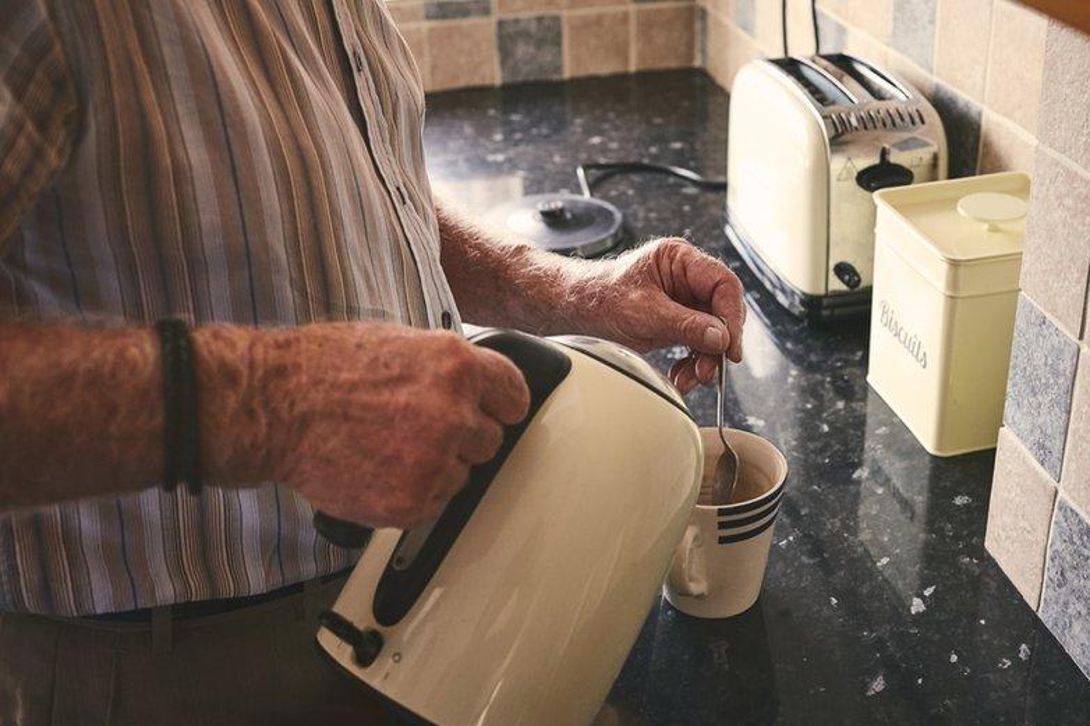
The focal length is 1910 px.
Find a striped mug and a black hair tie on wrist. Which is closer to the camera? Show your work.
Striped mug: pixel (729, 531), depth ≈ 103.7 cm
Black hair tie on wrist: pixel (180, 407), depth ≈ 83.2 cm
Comparison: 83.2 < 103.7
Closer: black hair tie on wrist
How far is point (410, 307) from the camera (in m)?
1.022
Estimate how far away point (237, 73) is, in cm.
92.7
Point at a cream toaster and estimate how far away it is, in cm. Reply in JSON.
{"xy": [821, 173], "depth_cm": 132.6}
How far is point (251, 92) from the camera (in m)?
0.932
